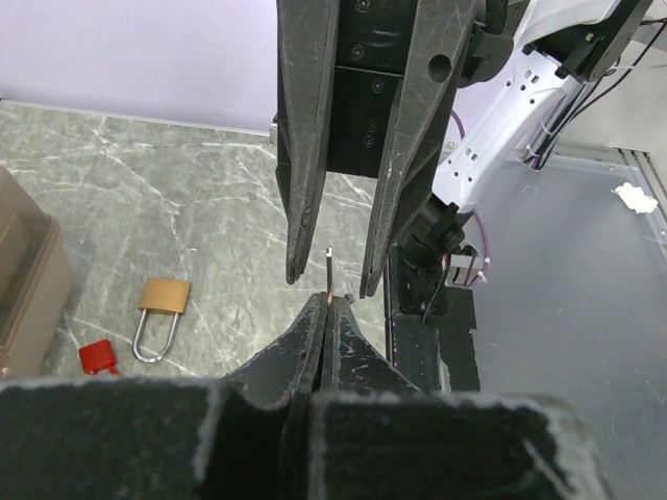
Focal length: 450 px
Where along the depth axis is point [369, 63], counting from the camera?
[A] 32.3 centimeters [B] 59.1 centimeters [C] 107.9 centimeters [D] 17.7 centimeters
D
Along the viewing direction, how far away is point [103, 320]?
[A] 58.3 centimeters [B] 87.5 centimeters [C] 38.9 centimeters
A
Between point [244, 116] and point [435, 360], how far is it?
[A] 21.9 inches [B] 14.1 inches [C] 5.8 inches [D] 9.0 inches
A
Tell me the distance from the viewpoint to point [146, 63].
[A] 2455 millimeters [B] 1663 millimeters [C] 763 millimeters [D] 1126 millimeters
C
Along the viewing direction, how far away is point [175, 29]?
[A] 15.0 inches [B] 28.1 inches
B
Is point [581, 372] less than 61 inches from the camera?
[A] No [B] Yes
B
